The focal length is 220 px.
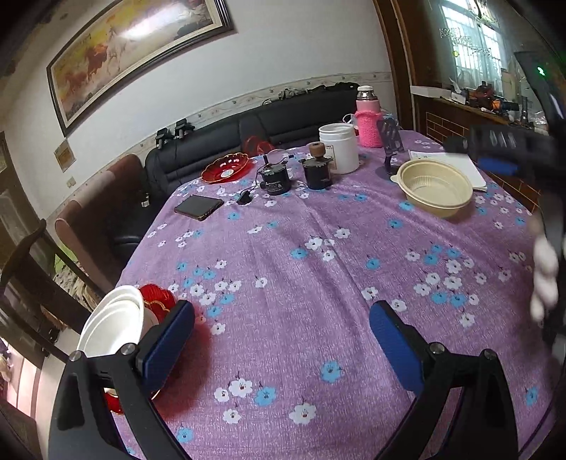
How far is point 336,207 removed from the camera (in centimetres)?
38.0

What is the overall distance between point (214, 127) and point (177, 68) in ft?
2.144

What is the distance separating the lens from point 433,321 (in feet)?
0.614

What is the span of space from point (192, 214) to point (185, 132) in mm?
1292

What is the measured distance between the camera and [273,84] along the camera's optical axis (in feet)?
4.453

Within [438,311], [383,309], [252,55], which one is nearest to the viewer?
[383,309]

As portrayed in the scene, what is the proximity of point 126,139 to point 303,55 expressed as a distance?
164.2 cm

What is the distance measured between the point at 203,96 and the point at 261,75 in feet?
1.550

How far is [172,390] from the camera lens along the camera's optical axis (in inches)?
7.50

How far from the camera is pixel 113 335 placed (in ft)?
0.642

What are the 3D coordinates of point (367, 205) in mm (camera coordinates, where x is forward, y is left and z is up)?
(365, -152, 59)

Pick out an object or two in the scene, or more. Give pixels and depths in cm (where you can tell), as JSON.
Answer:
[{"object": "purple flowered tablecloth", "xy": [301, 283], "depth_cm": 28.1}, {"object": "red plate", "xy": [159, 301], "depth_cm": 26.4}, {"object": "pink flask", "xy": [368, 120], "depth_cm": 50.3}, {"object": "white bowl", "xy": [113, 322], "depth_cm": 20.9}, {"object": "black sofa", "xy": [248, 134]}, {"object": "phone", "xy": [198, 207], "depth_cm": 52.1}]

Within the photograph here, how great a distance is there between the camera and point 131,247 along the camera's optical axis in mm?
1126

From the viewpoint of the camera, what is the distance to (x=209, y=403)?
176 millimetres

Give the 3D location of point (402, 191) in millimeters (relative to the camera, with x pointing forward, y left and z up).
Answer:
(367, -230, 91)

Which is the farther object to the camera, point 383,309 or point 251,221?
point 251,221

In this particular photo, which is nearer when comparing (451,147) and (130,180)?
(451,147)

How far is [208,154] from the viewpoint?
1381 mm
